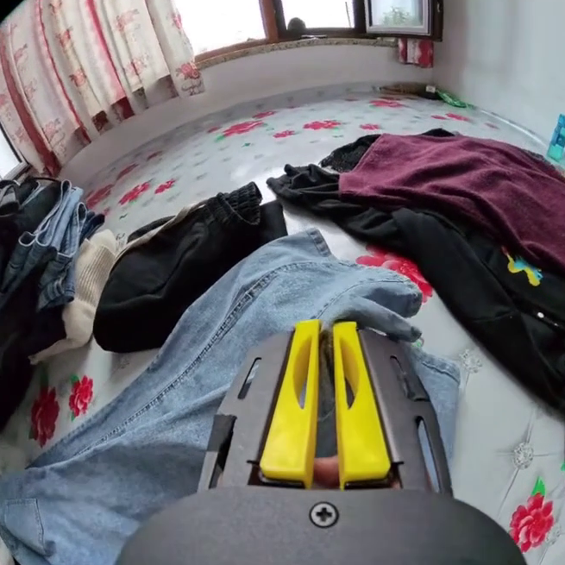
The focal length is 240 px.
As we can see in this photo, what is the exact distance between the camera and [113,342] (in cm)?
32.5

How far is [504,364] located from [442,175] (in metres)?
0.365

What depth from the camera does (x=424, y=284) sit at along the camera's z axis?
0.311 metres

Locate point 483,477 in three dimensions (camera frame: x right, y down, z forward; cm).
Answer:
(21.0, 19.8, 14.0)

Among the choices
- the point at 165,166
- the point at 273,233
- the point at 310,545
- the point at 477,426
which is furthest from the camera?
the point at 165,166

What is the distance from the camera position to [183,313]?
1.098ft

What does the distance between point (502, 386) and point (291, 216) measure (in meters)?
0.437

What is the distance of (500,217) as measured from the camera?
290mm

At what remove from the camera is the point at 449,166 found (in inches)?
15.40

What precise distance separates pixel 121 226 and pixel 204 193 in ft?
0.966

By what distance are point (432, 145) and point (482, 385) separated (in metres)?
0.587

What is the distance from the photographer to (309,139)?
752 millimetres

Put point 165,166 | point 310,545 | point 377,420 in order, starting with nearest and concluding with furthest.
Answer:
point 310,545
point 377,420
point 165,166

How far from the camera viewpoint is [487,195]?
1.064ft

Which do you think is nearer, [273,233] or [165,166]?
[273,233]

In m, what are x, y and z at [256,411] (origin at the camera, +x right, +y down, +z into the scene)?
(-0.009, 0.040, 0.070)

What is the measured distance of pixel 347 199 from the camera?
42.9cm

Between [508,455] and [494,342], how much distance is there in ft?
0.455

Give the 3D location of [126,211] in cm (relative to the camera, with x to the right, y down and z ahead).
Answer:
(-52.4, -25.2, 72.8)

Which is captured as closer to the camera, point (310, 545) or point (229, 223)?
point (310, 545)

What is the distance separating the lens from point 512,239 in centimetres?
27.9

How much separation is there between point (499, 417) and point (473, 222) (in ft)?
0.968

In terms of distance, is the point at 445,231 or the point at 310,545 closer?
the point at 310,545
